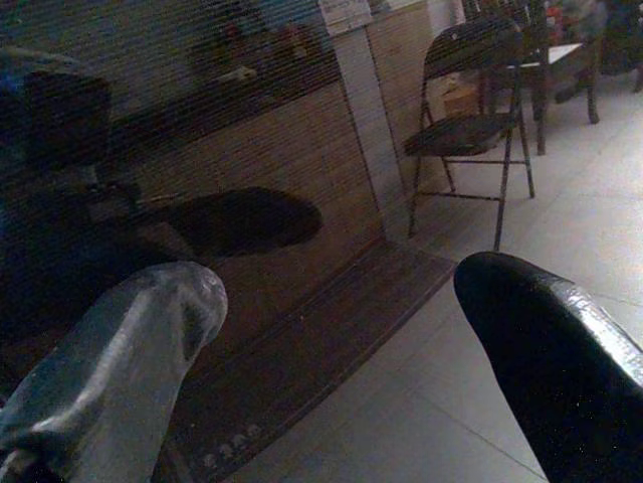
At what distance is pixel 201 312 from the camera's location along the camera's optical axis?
89 millimetres

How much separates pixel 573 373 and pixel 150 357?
0.07 m

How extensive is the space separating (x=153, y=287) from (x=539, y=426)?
0.246 feet

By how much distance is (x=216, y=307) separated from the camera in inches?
3.76

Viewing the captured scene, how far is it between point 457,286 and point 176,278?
2.81 inches

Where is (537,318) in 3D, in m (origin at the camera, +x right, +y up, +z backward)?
(0.038, -0.014, -0.072)

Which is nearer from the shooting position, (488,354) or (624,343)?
(624,343)

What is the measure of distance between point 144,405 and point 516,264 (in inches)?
3.16

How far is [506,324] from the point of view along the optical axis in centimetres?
7.9

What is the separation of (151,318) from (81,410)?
19mm

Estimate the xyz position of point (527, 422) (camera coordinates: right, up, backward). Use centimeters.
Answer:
(3.7, -3.3, -7.3)

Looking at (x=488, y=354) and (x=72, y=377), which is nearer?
(x=72, y=377)

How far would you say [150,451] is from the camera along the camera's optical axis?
0.07m

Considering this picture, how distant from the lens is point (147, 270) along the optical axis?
0.09 m

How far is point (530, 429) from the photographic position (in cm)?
7.2

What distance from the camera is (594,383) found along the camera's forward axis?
0.06 m

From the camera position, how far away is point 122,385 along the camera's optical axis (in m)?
0.06

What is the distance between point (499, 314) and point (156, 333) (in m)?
0.07

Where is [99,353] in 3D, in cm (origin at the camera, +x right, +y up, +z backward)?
(-3.4, -1.7, -6.1)

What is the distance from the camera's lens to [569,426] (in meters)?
0.07

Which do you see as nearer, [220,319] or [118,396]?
[118,396]
